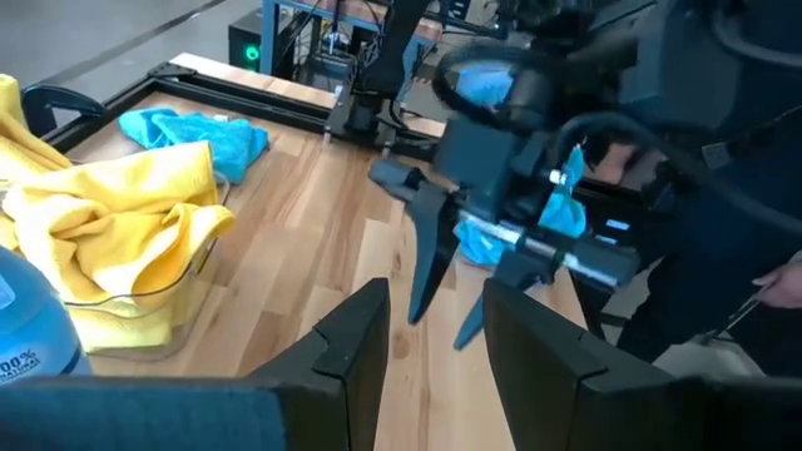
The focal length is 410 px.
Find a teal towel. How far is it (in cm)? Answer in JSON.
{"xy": [159, 129], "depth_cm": 57.2}
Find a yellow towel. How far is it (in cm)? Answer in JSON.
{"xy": [115, 218], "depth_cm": 33.5}
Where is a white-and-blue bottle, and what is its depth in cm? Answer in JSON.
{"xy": [40, 345], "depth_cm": 19.8}
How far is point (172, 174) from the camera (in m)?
0.372
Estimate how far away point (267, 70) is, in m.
1.726
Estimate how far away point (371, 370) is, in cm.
7.6
